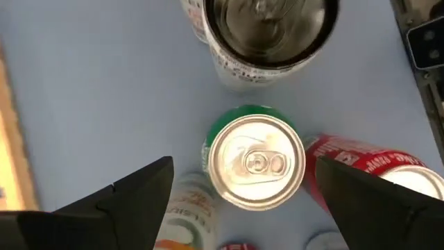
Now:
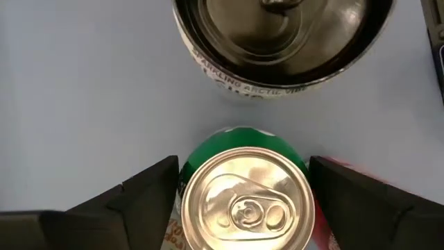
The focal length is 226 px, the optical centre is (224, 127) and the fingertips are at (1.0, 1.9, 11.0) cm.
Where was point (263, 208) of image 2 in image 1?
[268, 158]
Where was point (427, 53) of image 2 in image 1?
[396, 37]
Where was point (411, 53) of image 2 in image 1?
[384, 39]
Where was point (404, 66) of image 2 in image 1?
[378, 49]
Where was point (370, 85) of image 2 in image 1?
[350, 67]
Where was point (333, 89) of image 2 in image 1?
[318, 72]
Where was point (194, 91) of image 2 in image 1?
[203, 87]
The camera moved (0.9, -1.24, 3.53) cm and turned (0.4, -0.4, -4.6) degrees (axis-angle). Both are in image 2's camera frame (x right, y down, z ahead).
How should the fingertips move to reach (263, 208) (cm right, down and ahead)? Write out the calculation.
Same point in image 1: (268, 158)
Lens distortion: small
Corrected for the turn = (268, 158) rotated by (-0.4, 0.4, 4.6) degrees = (267, 163)
Shift in y = 163 - 208 = -45 px
Pixels from centre = 163 - 127 = 36 px
Depth = (focal length × move down - pixels from centre × move ahead) / shift = (226 × (-1.24) - 36 × 3.53) / (-45) = (-280.24 - 127.08) / (-45) = -407.32 / (-45) = 9.1 cm
Right of the camera = (x - centre x) × depth / focal length = (263 - 224) × 9.1 / 226 = 1.6 cm
Down from the camera = (y - centre y) × depth / focal length = (208 - 127) × 9.1 / 226 = 3.3 cm
Offset = (right, down, depth) - fingertips = (1.6, 3.3, 9.1) - (1.0, 1.9, 11.0) = (0.6, 1.4, -1.9) cm
Between the fingers? yes
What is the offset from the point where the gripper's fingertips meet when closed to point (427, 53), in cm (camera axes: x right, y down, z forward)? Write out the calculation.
Same point in image 1: (396, 37)
Lens distortion: small
Corrected for the turn = (396, 37) rotated by (-0.4, 0.4, 4.6) degrees = (405, 53)
Shift in x = 405 - 427 = -22 px
Pixels from centre = 405 - 224 = 181 px
Depth = (focal length × move right - pixels from centre × move ahead) / shift = (226 × 0.9 - 181 × 3.53) / (-22) = (203.4 - 638.93) / (-22) = -435.53 / (-22) = 19.8 cm
Right of the camera ≈ 18.1 cm
Down from the camera ≈ -6.6 cm
Offset = (right, down, depth) - fingertips = (18.1, -6.6, 19.8) - (1.0, 1.9, 11.0) = (17.1, -8.5, 8.8) cm
Between the fingers? no
